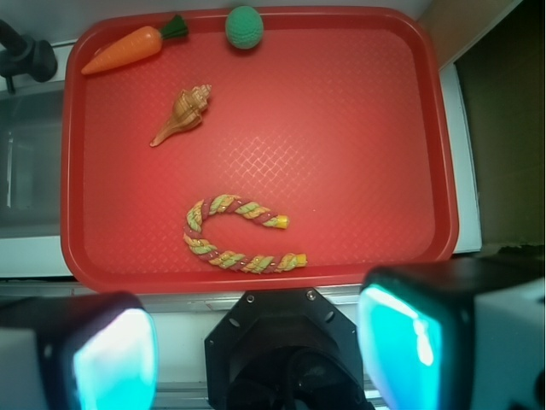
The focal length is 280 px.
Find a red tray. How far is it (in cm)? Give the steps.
Location: (358, 128)
Edge pixels: (61, 157), (448, 141)
Span in pixels = sqrt((448 - 61)**2 + (157 - 141)**2) = 387 px
Physical span ~ 39.6 cm
Distance from the camera = focal length * physical span / span in pixels = 280 * 39.6 / 387 = 28.7 cm
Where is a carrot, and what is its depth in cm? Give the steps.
Location: (128, 49)
Edge pixels: (128, 34), (138, 60)
Span in pixels = sqrt((138 - 128)**2 + (60 - 34)**2) = 28 px
Physical span ~ 2.8 cm
Distance from the camera = focal length * physical span / span in pixels = 280 * 2.8 / 28 = 28.0 cm
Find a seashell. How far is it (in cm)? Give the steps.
Location: (182, 114)
Edge pixels: (172, 111), (197, 125)
Span in pixels = sqrt((197 - 172)**2 + (125 - 111)**2) = 29 px
Physical span ~ 2.6 cm
Distance from the camera = focal length * physical span / span in pixels = 280 * 2.6 / 29 = 25.1 cm
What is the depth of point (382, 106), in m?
0.30
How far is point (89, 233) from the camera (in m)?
0.27
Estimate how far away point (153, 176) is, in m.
0.28
